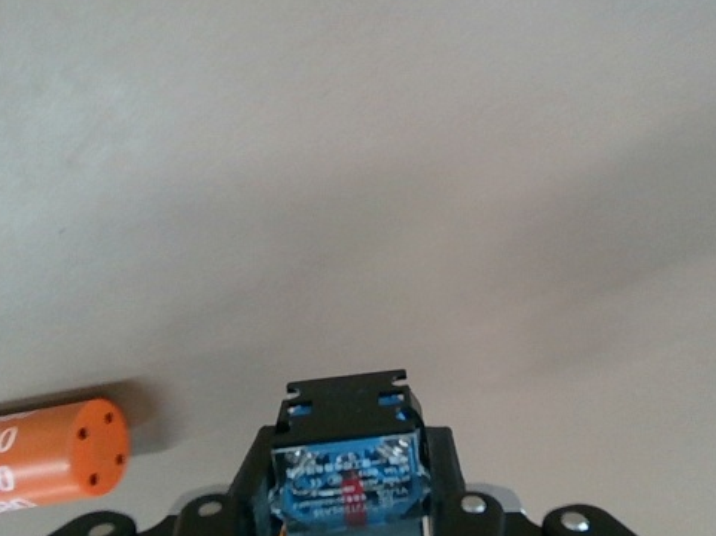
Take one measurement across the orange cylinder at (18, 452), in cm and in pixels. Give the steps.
Real span ≈ 4.5 cm
Opposite edges: (11, 413), (28, 509)
Span in pixels = √((28 - 11)² + (509 - 413)²) = 97 px
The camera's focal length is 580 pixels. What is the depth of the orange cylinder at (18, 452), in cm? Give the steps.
Depth = focal length · real span / span in pixels = 580 · 4.5 / 97 = 26.9 cm
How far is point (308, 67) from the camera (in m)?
0.233
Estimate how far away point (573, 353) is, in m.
0.272
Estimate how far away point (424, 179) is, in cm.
24.7
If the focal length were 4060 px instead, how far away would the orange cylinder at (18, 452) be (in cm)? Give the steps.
Depth = focal length · real span / span in pixels = 4060 · 4.5 / 97 = 188.4 cm
